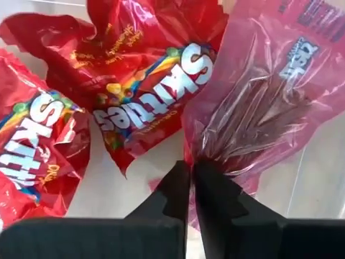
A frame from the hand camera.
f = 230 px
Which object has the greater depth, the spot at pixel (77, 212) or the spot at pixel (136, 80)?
The spot at pixel (77, 212)
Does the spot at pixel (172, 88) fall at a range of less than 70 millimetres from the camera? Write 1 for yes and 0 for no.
0
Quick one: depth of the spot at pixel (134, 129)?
99 millimetres
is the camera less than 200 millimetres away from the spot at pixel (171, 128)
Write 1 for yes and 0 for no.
1
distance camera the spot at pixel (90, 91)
92 millimetres
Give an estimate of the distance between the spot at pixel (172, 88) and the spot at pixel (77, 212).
79 millimetres
